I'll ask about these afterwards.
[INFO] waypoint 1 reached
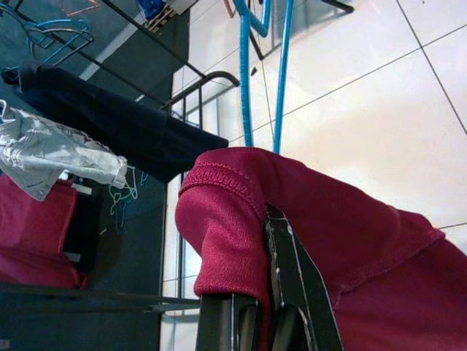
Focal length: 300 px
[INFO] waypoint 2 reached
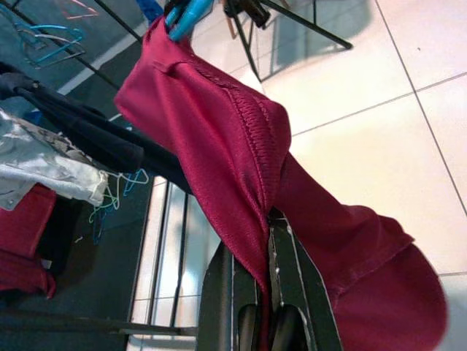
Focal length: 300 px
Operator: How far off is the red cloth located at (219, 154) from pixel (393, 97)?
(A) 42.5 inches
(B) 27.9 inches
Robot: A
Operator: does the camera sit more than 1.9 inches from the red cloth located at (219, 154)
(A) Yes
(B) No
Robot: A
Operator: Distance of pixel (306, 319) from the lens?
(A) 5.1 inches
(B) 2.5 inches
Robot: B
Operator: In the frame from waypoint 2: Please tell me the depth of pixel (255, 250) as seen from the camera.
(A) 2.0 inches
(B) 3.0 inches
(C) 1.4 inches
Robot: B
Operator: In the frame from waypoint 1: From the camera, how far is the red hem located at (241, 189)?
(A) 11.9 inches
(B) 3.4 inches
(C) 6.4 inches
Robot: B
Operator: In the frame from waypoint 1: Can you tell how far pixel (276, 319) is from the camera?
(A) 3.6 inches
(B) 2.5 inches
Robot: B
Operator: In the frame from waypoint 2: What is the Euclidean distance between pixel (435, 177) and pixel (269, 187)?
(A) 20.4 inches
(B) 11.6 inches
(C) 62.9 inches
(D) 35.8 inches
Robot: D
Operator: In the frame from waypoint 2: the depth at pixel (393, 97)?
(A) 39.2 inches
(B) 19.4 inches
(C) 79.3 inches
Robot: A
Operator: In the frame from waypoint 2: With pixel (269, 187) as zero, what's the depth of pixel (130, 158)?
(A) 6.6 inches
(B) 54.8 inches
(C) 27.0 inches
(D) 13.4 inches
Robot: C
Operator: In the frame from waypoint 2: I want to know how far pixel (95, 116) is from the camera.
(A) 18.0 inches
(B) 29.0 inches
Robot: B
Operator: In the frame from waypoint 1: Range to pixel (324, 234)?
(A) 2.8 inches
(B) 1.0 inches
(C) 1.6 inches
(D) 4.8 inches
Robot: D
